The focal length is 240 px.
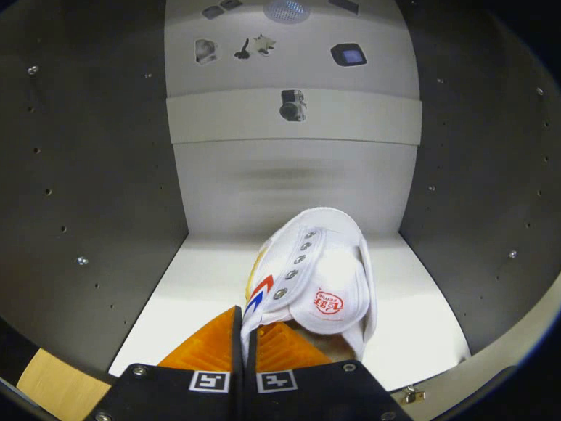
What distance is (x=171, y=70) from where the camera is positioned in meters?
0.234

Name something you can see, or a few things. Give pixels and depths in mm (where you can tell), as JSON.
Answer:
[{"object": "cabinet", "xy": [64, 178], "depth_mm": 115}, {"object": "shoe", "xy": [316, 281]}]

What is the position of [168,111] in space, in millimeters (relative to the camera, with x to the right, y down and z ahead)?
(-140, -149, 258)

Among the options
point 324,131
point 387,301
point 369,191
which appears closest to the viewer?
point 387,301

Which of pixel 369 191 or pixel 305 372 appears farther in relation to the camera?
pixel 369 191

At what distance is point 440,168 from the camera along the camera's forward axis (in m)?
0.240

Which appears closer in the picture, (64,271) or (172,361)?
(172,361)

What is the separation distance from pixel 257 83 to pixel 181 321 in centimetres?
32.5

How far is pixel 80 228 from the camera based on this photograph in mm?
132

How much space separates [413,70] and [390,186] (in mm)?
198

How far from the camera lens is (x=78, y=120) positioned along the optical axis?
118mm

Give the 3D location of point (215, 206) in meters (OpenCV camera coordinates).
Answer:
(-0.091, -0.007, 0.329)

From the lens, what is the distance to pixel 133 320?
189mm

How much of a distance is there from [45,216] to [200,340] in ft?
0.436

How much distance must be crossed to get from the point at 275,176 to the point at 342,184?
0.302 feet

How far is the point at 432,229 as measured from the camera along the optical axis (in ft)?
0.859

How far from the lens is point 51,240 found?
102mm

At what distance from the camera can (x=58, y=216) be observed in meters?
0.110
